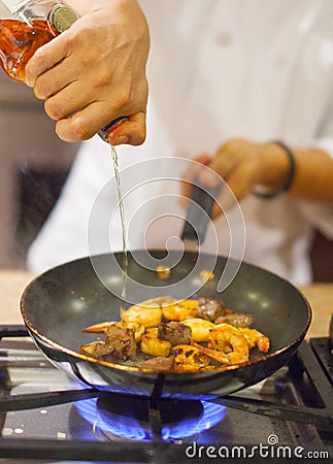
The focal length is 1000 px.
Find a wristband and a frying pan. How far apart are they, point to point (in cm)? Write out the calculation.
Wristband: at (288, 177), depth: about 124.2 cm
Frying pan: at (103, 302), depth: about 98.2 cm
Gap across the image: about 25.3 cm
Depth gap = 124.2 - 98.2 = 26.0 cm
Straight-line distance = sqrt(gap across the image^2 + depth gap^2) = sqrt(25.3^2 + 26.0^2) = 36.3 cm
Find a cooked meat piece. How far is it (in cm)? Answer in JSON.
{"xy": [100, 352], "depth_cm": 85.0}
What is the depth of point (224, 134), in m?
1.27
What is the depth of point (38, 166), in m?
0.99
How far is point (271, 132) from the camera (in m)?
1.28
